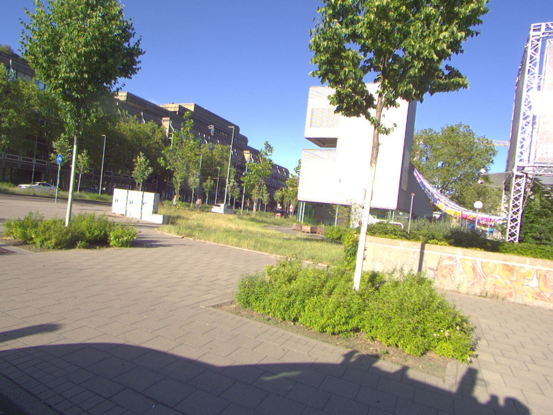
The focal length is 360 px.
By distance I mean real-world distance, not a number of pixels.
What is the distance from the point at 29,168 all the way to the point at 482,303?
74323 mm

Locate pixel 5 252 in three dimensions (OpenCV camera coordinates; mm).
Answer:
(-5049, 812, 6550)

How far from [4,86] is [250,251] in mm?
55601

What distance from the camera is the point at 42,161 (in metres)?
65.1

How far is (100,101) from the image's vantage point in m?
8.75

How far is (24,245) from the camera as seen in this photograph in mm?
7620

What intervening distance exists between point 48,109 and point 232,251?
206 ft

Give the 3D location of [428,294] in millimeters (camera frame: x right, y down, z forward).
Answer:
(1981, 1095, 4792)

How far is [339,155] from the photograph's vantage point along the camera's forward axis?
113 ft

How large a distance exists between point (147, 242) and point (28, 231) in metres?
2.92

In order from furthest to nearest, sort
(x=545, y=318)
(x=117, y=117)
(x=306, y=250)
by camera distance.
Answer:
1. (x=306, y=250)
2. (x=117, y=117)
3. (x=545, y=318)

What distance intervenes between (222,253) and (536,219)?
12518 millimetres

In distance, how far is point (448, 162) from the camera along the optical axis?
66826 millimetres

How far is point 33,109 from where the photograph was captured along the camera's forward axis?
58.6m

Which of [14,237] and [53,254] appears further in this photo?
[14,237]

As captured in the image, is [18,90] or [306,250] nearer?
[306,250]

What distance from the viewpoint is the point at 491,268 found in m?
7.78

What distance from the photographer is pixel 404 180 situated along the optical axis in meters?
33.1

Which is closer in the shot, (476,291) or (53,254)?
(53,254)

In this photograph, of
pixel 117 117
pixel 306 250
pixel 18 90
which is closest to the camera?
pixel 117 117

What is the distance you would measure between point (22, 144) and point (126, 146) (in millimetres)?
18170

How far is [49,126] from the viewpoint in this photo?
5633cm

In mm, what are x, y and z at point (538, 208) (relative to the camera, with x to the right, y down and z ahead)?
(9975, 34, 14169)
